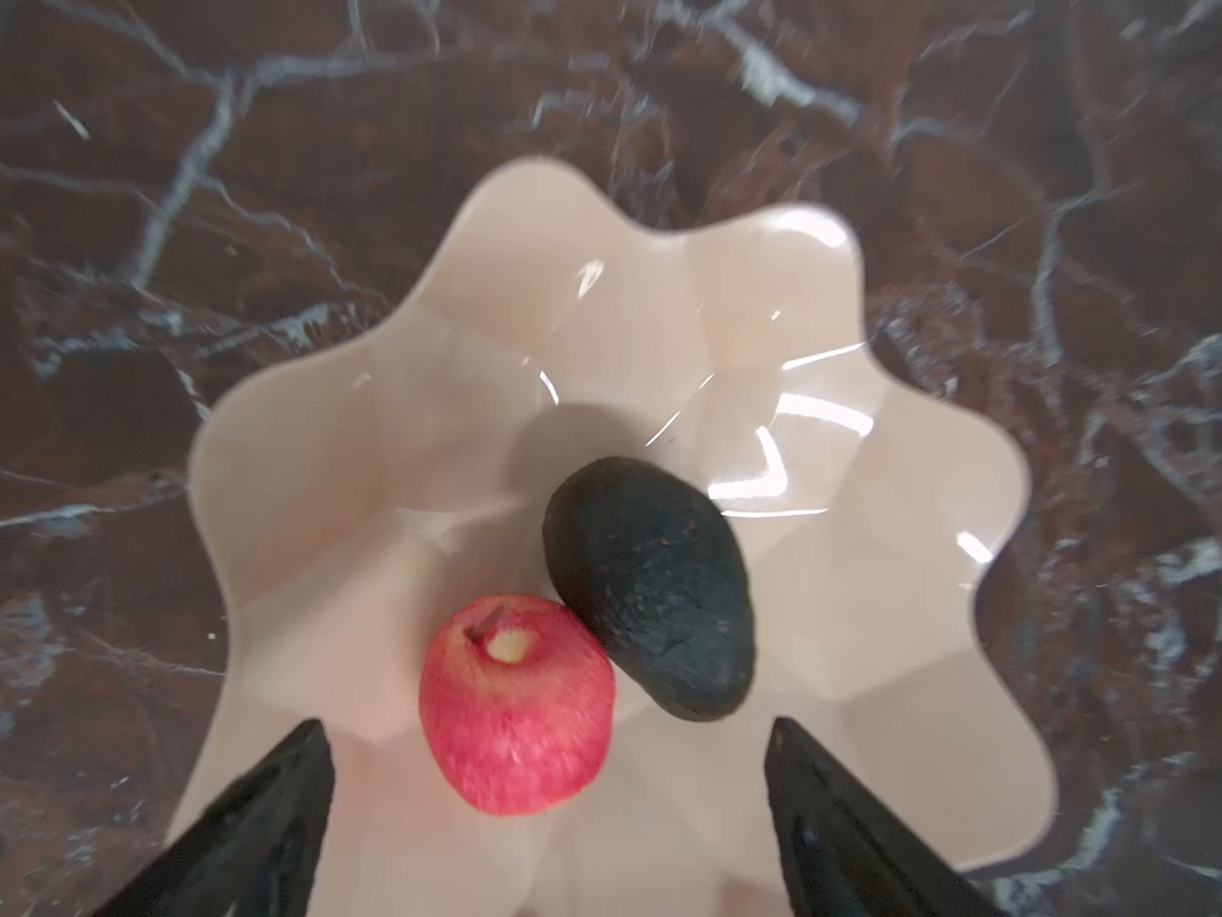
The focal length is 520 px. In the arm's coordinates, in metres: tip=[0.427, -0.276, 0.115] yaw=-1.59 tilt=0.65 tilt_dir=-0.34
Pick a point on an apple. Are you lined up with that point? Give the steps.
Apple: pixel (515, 707)
Where the gripper would land, going straight down: (506, 693)
Offset right in the picture ≈ 0.002 m
Offset up in the picture ≈ -0.003 m
Picture right, in the arm's axes = (cos(yaw), sin(yaw)) = (cos(-1.59), sin(-1.59)) = (-0.019, -1.000)
Picture up, in the arm's axes = (-sin(yaw), cos(yaw)) = (1.000, -0.019)
Move = offset right × picture right + offset up × picture up = 0.002 × (-0.019, -1.000) + (-0.003) × (1.000, -0.019) = (-0.003, -0.002) m
Target = tip + move = (0.427, -0.276) + (-0.003, -0.002) = (0.424, -0.278) m
Distance to move = √((-0.003)² + (-0.002)²) = 0.004 m
Lined up (within 0.02 m)? 0.004 < 0.02, so yes
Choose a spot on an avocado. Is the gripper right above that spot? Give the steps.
Avocado: pixel (651, 588)
Where the gripper would land, going straight down: (506, 693)
Offset right in the picture ≈ 0.041 m
Offset up in the picture ≈ 0.023 m
Picture right, in the arm's axes = (cos(yaw), sin(yaw)) = (cos(-1.59), sin(-1.59)) = (-0.019, -1.000)
Picture up, in the arm's axes = (-sin(yaw), cos(yaw)) = (1.000, -0.019)
Move = offset right × picture right + offset up × picture up = 0.041 × (-0.019, -1.000) + 0.023 × (1.000, -0.019) = (0.022, -0.041) m
Target = tip + move = (0.427, -0.276) + (0.022, -0.041) = (0.449, -0.317) m
Distance to move = √(0.022² + (-0.041)²) = 0.047 m
Lined up (within 0.02 m)? 0.047 ≥ 0.02, so no
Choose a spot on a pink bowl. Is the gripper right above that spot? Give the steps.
Pink bowl: pixel (531, 318)
Where the gripper would land, going straight down: (506, 693)
Offset right in the picture ≈ 0.010 m
Offset up in the picture ≈ 0.101 m
Picture right, in the arm's axes = (cos(yaw), sin(yaw)) = (cos(-1.59), sin(-1.59)) = (-0.019, -1.000)
Picture up, in the arm's axes = (-sin(yaw), cos(yaw)) = (1.000, -0.019)
Move = offset right × picture right + offset up × picture up = 0.010 × (-0.019, -1.000) + 0.101 × (1.000, -0.019) = (0.101, -0.012) m
Target = tip + move = (0.427, -0.276) + (0.101, -0.012) = (0.528, -0.288) m
Distance to move = √(0.101² + (-0.012)²) = 0.102 m
Lined up (within 0.02 m)? 0.102 ≥ 0.02, so no
